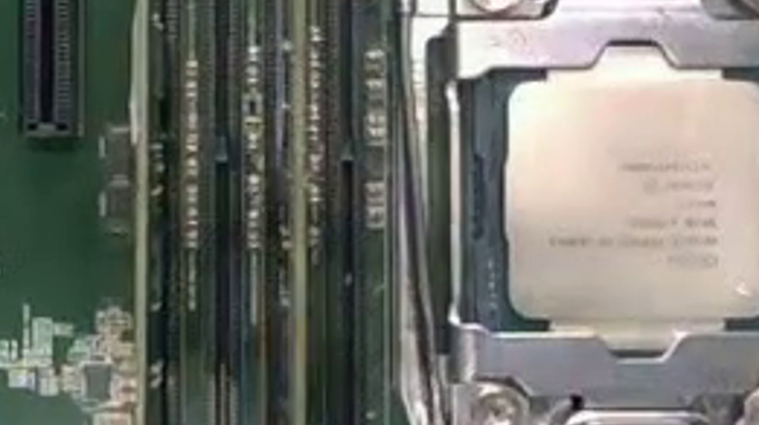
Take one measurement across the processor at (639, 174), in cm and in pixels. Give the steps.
Physical size: about 4.6 cm
Opposite edges: (639, 48), (639, 333)
Size in pixels = 333 - 48 = 285 px
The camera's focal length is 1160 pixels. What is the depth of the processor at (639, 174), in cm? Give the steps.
Depth = focal length * physical size / size in pixels = 1160 * 4.6 / 285 = 18.7 cm
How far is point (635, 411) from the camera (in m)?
0.19
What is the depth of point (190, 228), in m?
0.19
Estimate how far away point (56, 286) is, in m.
0.19
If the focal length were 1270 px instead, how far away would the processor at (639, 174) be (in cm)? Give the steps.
Depth = focal length * physical size / size in pixels = 1270 * 4.6 / 285 = 20.5 cm
